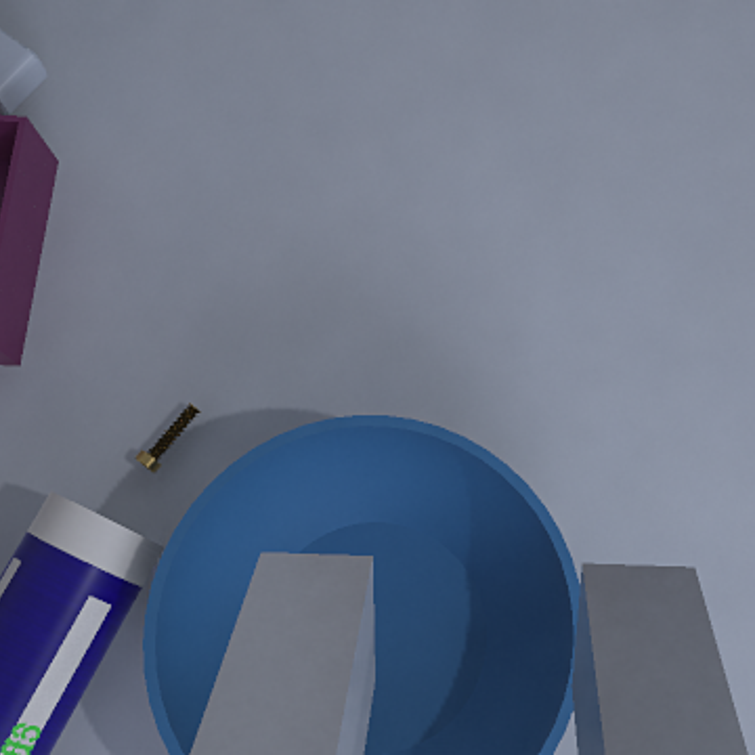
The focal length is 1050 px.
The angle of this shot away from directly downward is 17°.
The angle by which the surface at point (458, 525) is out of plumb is 45°.
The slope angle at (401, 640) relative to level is 0°.
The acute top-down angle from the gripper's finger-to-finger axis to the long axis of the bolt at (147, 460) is 55°.
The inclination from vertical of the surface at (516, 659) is 43°.
